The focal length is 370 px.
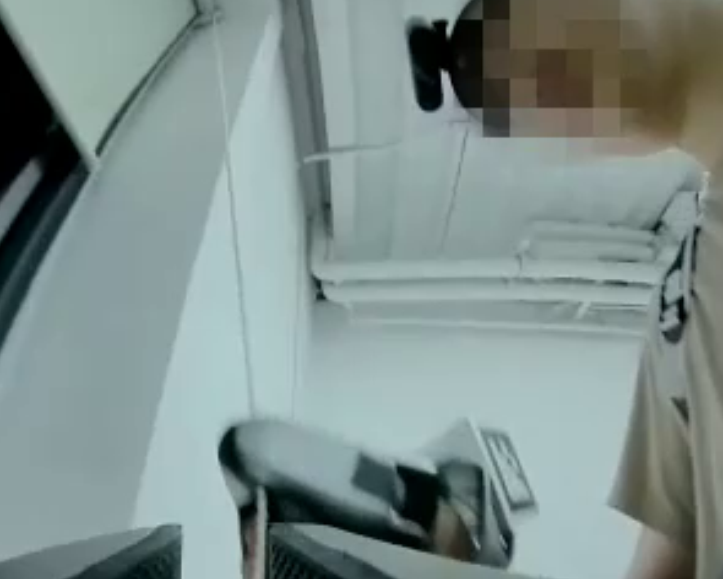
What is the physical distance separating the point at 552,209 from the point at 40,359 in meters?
2.200

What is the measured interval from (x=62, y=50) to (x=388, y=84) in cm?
127.5

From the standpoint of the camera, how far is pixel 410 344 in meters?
2.036

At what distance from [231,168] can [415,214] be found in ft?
5.131

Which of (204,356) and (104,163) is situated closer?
(204,356)

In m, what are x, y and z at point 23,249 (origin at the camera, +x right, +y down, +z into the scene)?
(-0.409, -0.069, 0.337)

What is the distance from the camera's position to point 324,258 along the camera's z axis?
1784 mm

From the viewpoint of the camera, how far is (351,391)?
1833mm

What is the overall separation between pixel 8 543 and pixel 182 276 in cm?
31.0

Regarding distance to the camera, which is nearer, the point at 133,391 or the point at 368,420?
the point at 133,391

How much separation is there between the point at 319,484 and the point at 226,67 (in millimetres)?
805

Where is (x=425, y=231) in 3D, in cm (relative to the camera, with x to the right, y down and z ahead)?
(34.2, -30.7, 209.1)

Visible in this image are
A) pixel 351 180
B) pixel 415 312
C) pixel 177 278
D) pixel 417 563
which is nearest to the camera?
pixel 417 563

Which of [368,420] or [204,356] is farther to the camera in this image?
[368,420]

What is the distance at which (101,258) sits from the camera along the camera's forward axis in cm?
36.8

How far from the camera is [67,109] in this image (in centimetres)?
41.6

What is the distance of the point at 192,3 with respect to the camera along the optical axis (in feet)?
2.911

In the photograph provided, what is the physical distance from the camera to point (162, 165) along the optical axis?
47.9cm

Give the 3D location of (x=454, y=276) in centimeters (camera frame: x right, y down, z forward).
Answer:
(42.6, -6.4, 179.2)

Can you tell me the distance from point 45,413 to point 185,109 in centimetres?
56.0

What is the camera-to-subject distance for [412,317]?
82.21 inches

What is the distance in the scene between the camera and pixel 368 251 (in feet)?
7.194

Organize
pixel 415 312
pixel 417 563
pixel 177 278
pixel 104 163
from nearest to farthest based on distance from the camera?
pixel 417 563
pixel 177 278
pixel 104 163
pixel 415 312
